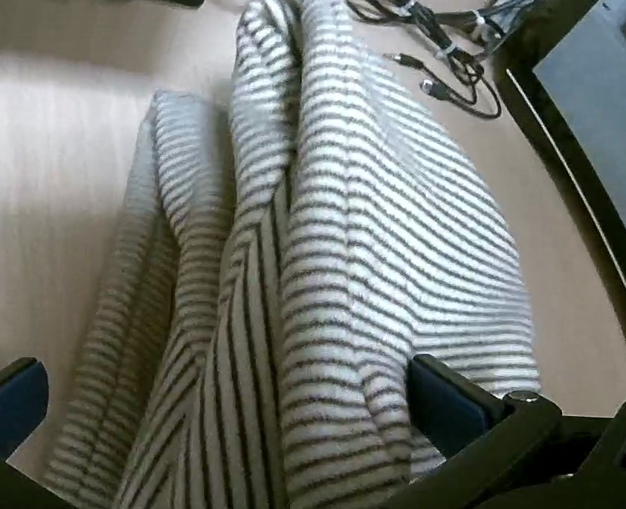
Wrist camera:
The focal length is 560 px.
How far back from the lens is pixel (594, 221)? 40.2 centimetres
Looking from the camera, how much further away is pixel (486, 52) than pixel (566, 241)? 6.8 centimetres
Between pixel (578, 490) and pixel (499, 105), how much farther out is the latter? 35.5 centimetres
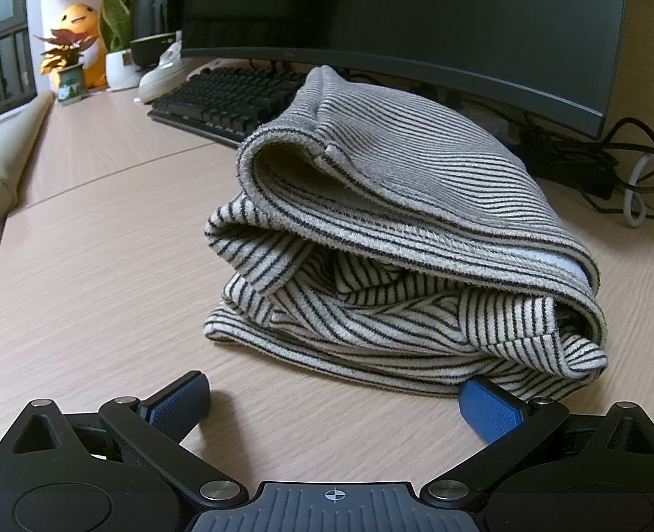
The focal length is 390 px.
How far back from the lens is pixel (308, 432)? 13.3 centimetres
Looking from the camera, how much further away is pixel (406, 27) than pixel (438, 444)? 13.2 centimetres
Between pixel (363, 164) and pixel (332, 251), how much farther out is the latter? 2.1 centimetres
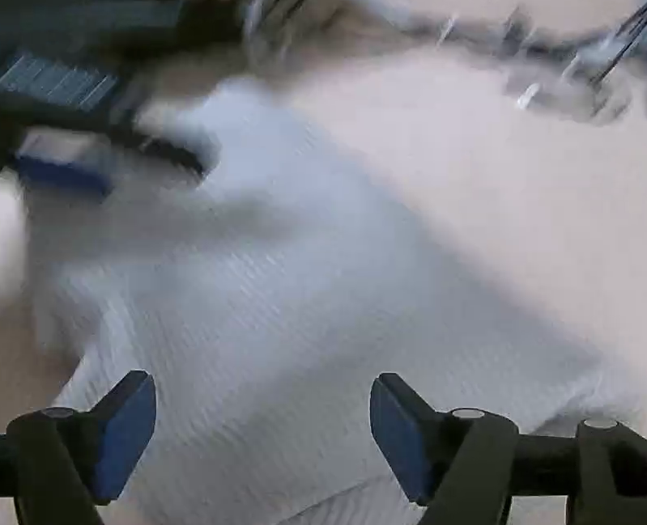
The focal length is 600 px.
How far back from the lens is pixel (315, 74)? 47.6 centimetres
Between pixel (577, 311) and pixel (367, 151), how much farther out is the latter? 9.8 centimetres
